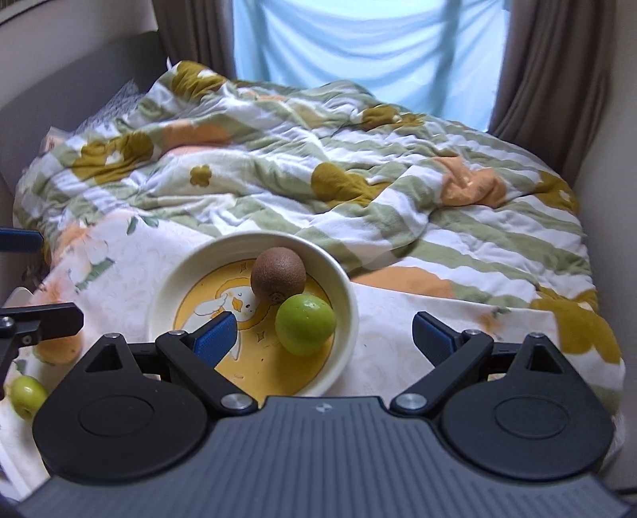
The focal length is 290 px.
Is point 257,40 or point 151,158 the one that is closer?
point 151,158

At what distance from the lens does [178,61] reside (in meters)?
1.233

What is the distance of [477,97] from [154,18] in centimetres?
170.8

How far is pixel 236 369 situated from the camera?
0.238 m

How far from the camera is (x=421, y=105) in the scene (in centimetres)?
121.2

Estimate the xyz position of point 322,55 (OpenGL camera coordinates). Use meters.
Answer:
(0.000, 0.899, -1.209)

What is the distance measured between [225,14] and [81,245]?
4.142ft

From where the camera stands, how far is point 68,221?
2.109 feet

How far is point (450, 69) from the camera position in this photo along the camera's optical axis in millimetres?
1046

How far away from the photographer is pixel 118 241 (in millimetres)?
348

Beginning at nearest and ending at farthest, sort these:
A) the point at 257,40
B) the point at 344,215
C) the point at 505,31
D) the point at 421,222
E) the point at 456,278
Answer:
the point at 456,278 → the point at 344,215 → the point at 421,222 → the point at 505,31 → the point at 257,40

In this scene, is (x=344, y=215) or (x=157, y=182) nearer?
(x=344, y=215)

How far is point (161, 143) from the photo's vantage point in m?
0.817

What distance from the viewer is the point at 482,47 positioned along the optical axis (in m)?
0.912

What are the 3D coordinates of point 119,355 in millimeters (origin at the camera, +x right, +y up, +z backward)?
(-60, -33, -69)

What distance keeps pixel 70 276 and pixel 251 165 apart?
50.0cm

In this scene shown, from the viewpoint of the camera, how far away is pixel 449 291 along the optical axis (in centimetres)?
46.0

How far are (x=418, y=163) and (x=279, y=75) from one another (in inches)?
40.87

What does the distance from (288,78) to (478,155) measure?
1.022 m

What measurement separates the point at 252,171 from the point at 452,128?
734 millimetres

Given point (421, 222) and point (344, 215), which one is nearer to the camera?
point (344, 215)

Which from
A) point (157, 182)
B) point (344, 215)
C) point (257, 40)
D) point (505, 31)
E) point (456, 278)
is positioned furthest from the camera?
point (257, 40)

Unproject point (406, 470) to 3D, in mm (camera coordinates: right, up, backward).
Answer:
(14, -37, -37)
